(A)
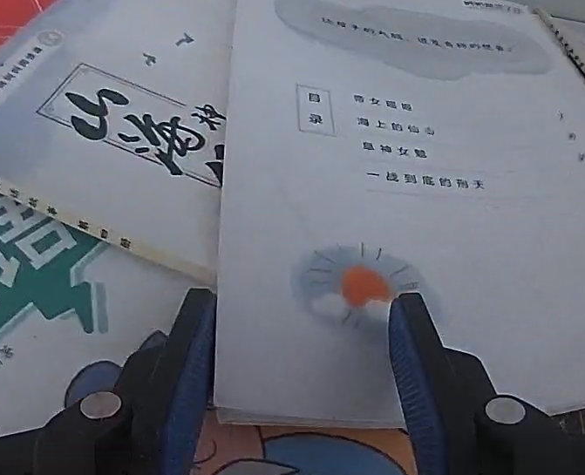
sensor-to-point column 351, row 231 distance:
14.9 centimeters
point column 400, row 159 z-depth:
17.1 centimeters
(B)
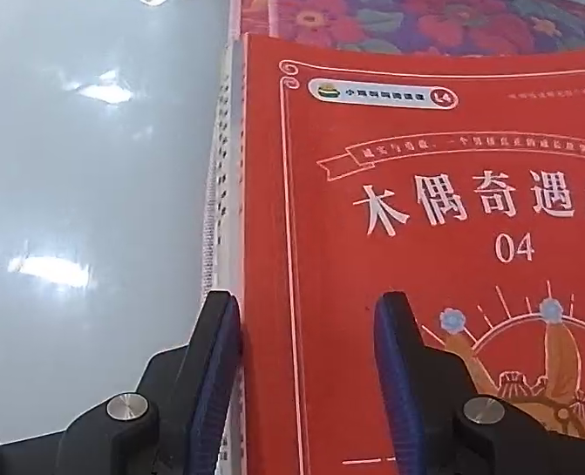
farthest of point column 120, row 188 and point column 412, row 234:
point column 120, row 188
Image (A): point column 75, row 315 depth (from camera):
12.1 centimeters
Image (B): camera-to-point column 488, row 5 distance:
35.1 centimeters
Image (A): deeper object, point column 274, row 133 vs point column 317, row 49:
point column 317, row 49
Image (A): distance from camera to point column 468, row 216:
16.0 centimeters
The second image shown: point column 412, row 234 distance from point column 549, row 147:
6.8 centimeters
